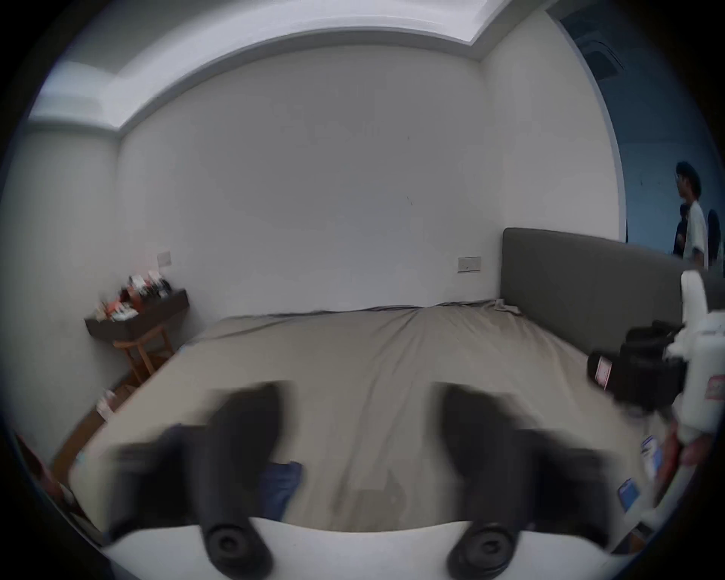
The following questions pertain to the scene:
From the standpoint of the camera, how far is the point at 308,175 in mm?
1078

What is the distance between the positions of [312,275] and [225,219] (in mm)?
675

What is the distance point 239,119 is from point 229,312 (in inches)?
51.18

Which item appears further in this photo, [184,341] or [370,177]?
[184,341]

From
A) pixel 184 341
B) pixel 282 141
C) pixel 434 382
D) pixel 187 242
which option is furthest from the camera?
pixel 184 341

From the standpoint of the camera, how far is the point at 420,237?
3.967 feet

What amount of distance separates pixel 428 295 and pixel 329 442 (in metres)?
1.054

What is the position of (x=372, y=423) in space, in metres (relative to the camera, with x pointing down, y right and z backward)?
(0.365, 0.026, -0.517)

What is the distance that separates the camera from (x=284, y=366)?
0.788 metres

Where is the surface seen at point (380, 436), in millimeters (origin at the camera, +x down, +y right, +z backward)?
(376, 46, -471)

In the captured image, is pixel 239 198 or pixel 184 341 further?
pixel 184 341

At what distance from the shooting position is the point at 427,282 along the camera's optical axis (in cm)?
129.1

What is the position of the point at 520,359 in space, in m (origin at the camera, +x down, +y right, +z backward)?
(0.273, 0.630, -0.678)

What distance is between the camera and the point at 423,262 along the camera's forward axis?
125.5cm

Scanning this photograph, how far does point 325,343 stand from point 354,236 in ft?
2.004

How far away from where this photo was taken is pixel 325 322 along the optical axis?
1.175m

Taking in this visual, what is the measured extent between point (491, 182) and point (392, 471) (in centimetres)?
153.7

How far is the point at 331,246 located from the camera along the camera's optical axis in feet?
3.951

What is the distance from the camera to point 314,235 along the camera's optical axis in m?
1.182

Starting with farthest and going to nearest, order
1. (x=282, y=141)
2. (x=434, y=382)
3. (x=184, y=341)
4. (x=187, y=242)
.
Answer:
(x=184, y=341) → (x=187, y=242) → (x=282, y=141) → (x=434, y=382)

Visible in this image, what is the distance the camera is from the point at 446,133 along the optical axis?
102.0cm

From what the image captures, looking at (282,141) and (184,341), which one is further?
(184,341)

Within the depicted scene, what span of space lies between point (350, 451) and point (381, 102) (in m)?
1.605
